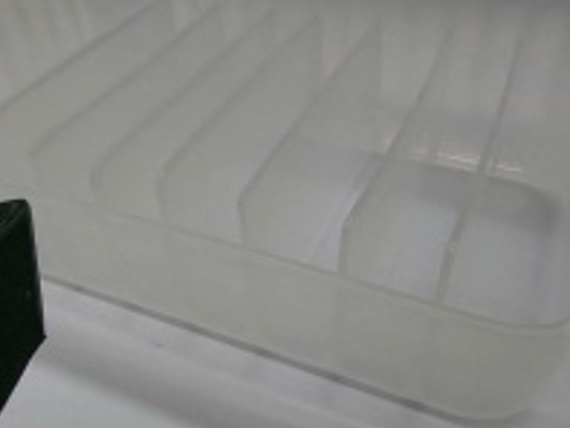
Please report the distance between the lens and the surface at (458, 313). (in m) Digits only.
0.150
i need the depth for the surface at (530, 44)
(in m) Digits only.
0.235
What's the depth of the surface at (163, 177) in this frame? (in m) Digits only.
0.176
